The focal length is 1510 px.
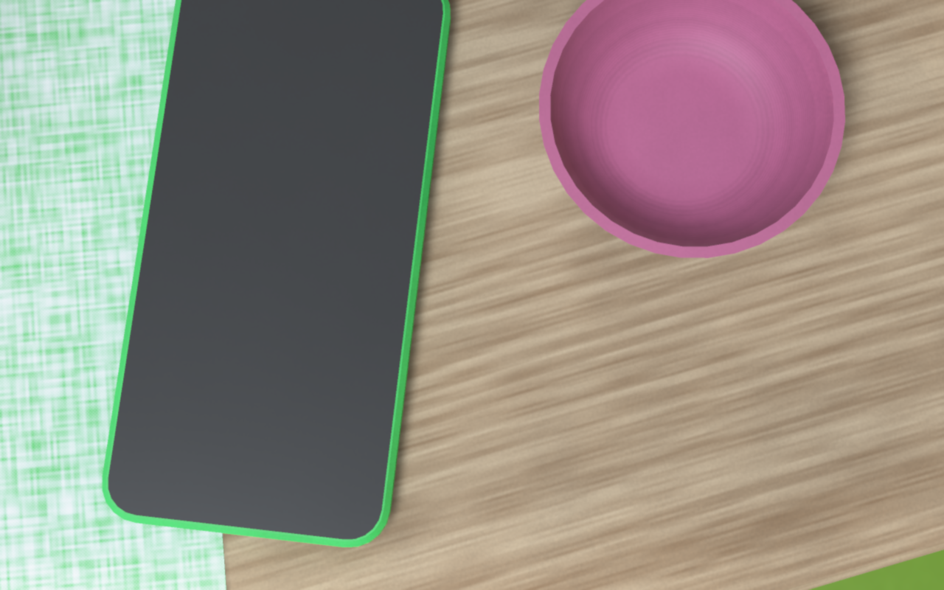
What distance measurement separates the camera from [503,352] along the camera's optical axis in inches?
16.21

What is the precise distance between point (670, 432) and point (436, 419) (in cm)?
6.3

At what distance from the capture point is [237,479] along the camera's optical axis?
39.7 cm

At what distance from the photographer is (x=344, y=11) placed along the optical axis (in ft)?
1.372

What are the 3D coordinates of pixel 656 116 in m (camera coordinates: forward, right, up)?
(0.418, 0.051, 0.049)

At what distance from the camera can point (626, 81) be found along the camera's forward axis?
420mm

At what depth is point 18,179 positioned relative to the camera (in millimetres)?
419

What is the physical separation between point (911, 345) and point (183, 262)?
0.198 metres

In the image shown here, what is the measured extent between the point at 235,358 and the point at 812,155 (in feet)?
0.534

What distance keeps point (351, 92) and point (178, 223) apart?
5.9cm

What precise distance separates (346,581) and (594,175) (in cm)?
12.7

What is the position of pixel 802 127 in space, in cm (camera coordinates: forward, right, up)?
(41.0, 8.9, 4.5)

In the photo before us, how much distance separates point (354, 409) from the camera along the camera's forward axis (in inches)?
15.75

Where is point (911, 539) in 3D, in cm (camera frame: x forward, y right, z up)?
(40.4, 11.7, -6.5)

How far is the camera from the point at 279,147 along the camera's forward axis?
412 mm

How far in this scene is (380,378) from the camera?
401mm

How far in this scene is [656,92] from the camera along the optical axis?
1.377 ft

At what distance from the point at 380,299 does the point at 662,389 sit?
0.080 m
